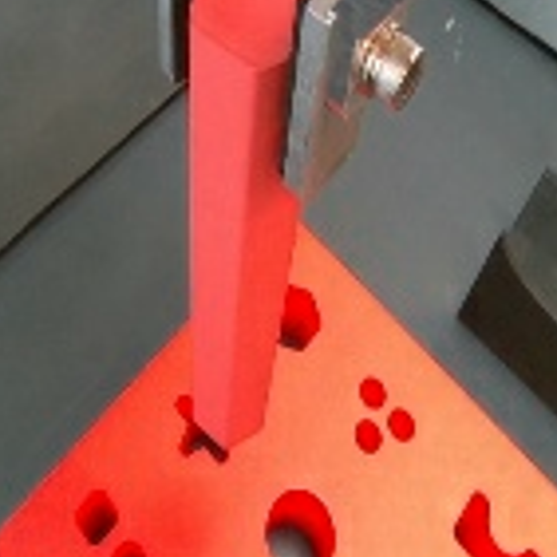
closest to cam between the red block located at [314, 527] and the spot at [92, 325]? Answer: The red block located at [314, 527].
Compute the norm of the vector from the red block located at [314, 527] to the spot at [246, 444]. Measure in meters. Answer: 0.05 m.
Between the spot at [491, 207] and the spot at [246, 444], which is nearer the lens? Answer: The spot at [246, 444].
How far away from the viewer does the spot at [479, 124] sit? Measure in meters. Answer: 0.53 m.
Tell me the distance from the viewpoint to the spot at [274, 416]. Measure in meters. Answer: 0.35 m.
What's the camera depth reading for the spot at [33, 377]? Measure in meters. Answer: 0.39 m.
How far away does the spot at [345, 519] sit from the point where this was shot? Measure in meters. Answer: 0.33 m.
